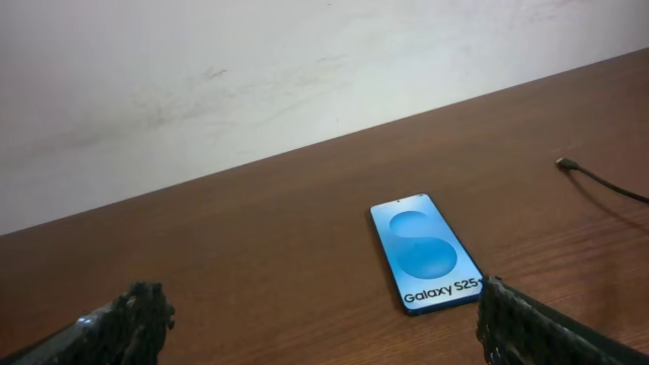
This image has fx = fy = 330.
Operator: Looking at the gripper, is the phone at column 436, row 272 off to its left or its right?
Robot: Confirmed: right.
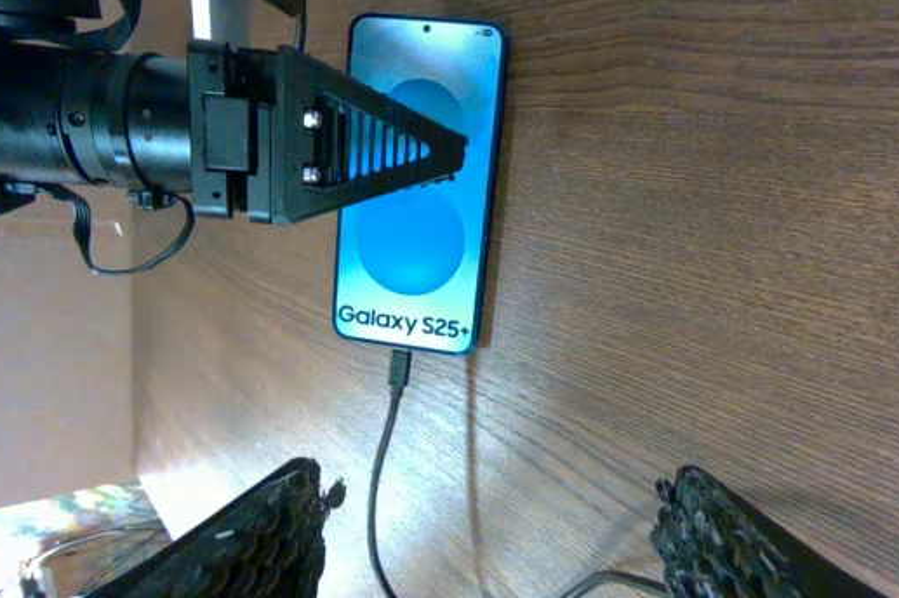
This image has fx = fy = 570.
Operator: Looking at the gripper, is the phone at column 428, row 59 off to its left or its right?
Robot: Confirmed: left.
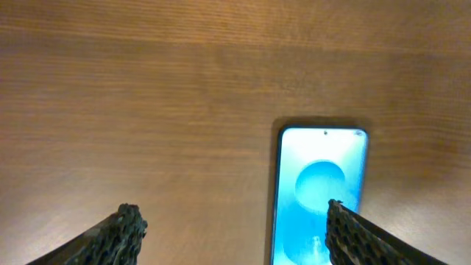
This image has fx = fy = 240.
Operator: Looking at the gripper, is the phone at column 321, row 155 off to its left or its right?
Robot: Confirmed: right.
